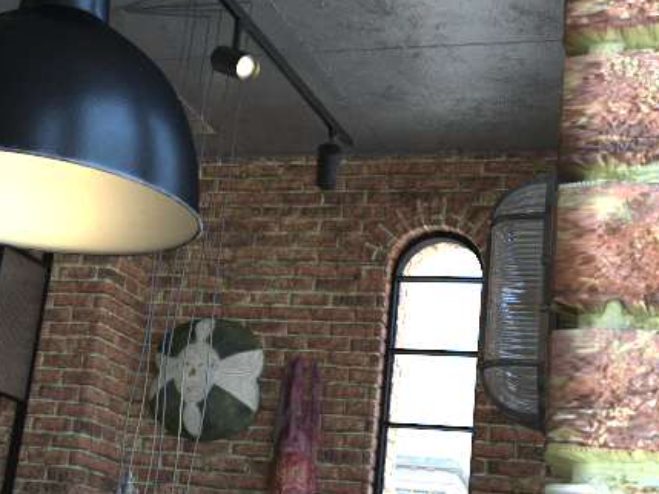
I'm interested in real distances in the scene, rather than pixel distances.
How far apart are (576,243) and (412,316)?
17.2ft

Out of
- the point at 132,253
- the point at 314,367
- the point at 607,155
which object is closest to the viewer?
the point at 607,155

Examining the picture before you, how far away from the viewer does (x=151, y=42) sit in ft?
16.5

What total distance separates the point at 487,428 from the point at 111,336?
1632mm

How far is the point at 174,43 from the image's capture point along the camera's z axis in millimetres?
5011

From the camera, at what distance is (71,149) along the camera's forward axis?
181 centimetres

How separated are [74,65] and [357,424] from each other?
3918mm

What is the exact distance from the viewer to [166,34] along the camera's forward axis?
494cm

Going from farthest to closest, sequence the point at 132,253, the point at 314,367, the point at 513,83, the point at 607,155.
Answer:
1. the point at 314,367
2. the point at 513,83
3. the point at 132,253
4. the point at 607,155

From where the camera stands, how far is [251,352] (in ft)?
18.9

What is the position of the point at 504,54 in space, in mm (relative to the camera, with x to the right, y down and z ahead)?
(622, -689, 4830)

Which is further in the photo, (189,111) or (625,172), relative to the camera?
(189,111)

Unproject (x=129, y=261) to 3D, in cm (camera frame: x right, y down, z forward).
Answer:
(-89, 6, 599)

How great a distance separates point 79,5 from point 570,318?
61.1 inches

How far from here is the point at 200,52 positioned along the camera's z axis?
5.07 meters

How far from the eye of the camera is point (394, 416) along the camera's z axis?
5.72 meters

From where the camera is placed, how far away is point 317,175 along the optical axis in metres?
5.19

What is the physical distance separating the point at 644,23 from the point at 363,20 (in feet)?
13.5

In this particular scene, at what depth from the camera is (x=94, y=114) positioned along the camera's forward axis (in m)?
1.84

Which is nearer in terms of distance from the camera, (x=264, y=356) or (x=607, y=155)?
(x=607, y=155)

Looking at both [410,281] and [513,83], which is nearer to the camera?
[513,83]

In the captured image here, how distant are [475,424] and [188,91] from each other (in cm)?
177

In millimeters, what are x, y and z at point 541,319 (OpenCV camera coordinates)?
(112, 38, 730)
